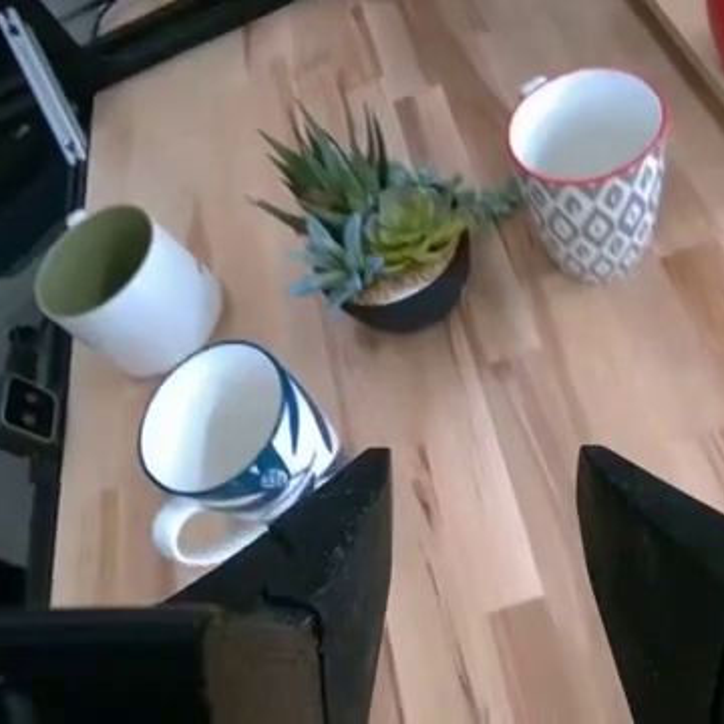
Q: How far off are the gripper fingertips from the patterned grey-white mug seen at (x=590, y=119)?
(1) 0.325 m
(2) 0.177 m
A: 1
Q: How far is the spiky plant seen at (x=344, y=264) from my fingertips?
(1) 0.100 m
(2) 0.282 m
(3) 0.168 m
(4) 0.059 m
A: 2
